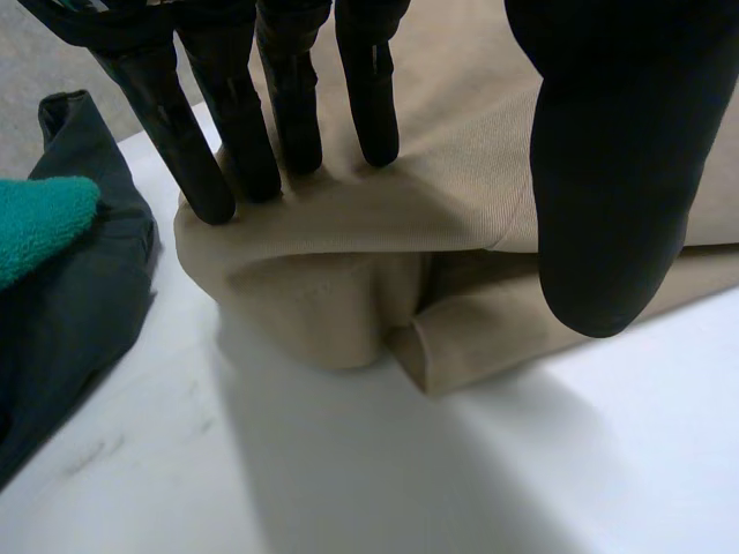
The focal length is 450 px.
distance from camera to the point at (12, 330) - 0.192 m.
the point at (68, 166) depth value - 0.301 m.
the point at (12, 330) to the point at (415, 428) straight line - 0.176 m.
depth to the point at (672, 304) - 0.158 m.
